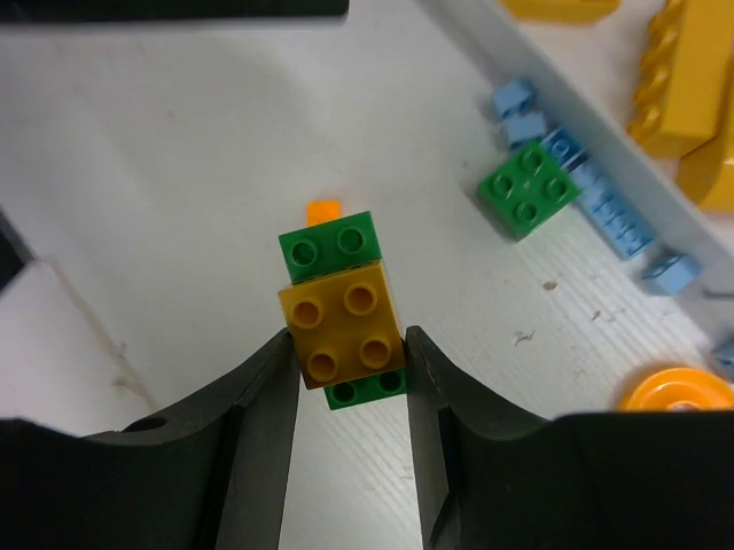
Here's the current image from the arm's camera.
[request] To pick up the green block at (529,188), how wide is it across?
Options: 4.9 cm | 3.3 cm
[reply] 3.3 cm
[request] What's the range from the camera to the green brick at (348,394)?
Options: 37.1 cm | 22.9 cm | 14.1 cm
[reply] 14.1 cm
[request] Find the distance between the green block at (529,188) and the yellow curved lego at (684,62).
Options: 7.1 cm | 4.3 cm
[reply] 7.1 cm
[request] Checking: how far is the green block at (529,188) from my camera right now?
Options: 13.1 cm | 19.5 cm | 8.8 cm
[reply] 19.5 cm
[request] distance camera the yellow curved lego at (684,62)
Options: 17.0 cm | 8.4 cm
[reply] 17.0 cm
